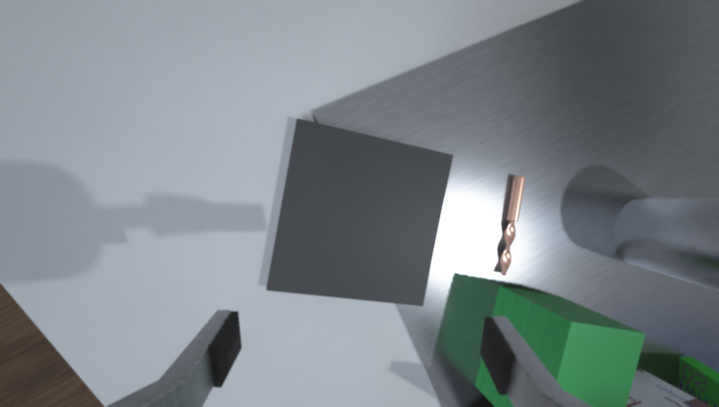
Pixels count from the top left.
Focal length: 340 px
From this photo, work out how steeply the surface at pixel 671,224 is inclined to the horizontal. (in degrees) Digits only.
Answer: 87
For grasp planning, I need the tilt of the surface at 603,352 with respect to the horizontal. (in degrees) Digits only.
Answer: 0
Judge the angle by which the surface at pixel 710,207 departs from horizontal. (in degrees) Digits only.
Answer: 88
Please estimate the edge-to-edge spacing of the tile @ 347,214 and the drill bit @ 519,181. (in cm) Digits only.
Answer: 5
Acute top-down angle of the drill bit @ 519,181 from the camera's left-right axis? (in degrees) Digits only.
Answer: 82
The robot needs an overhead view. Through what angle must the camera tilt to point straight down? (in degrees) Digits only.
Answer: 15
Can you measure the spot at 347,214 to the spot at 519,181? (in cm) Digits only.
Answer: 12
